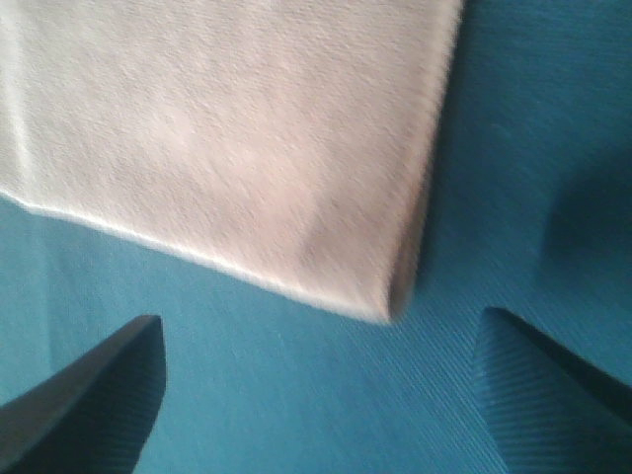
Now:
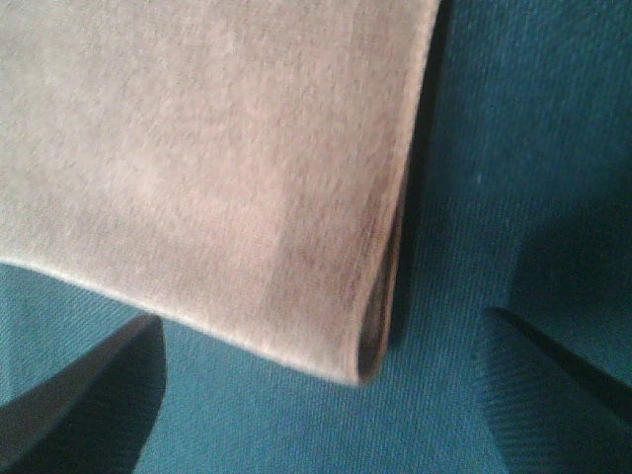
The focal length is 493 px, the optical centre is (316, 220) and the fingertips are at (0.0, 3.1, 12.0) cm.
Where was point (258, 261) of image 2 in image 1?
[292, 208]
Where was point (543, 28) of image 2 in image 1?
out of view
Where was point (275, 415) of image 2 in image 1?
[303, 355]
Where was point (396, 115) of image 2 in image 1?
[428, 69]
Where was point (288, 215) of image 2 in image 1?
[321, 165]
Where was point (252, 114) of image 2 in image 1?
[284, 68]
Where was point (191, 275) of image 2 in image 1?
[226, 221]
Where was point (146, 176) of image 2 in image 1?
[180, 127]
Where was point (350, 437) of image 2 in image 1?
[375, 375]
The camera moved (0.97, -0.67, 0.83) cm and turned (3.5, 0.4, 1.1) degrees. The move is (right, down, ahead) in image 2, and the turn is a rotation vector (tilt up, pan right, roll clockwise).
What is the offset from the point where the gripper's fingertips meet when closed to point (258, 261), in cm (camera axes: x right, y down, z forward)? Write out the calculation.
Same point in image 1: (292, 208)
Lens distortion: small
Corrected for the turn = (292, 208) rotated by (-3.5, -0.4, -1.1) degrees = (289, 239)
Parallax in x = 289 - 258 = 31 px
Pixels from centre = 289 - 316 = -27 px
Depth = (focal length * move right - pixels from centre * move ahead) / parallax = (493 * 0.97 - (-27) * 0.83) / 31 = (478.21 - (-22.41)) / 31 = 500.62 / 31 = 16.1 cm
Right of the camera = (x - centre x) * depth / focal length = (258 - 316) * 16.1 / 493 = -1.9 cm
Down from the camera = (y - centre y) * depth / focal length = (261 - 220) * 16.1 / 493 = 1.3 cm
Offset = (right, down, depth) - fingertips = (-1.9, 1.3, 16.1) - (0.0, 3.1, 12.0) = (-1.9, -1.8, 4.1) cm
Between the fingers? no
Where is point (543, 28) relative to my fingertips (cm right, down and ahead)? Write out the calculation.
Same point in image 1: out of view, so can't triangulate
Depth by eye ≈ 12.1 cm
Right of the camera = (x - centre x) * depth / focal length = (543 - 316) * 12.1 / 493 = 5.6 cm
Down from the camera = (y - centre y) * depth / focal length = (28 - 220) * 12.1 / 493 = -4.7 cm
Offset = (right, down, depth) - fingertips = (5.6, -4.7, 12.1) - (0.0, 3.1, 12.0) = (5.6, -7.8, 0.1) cm
Between the fingers? no
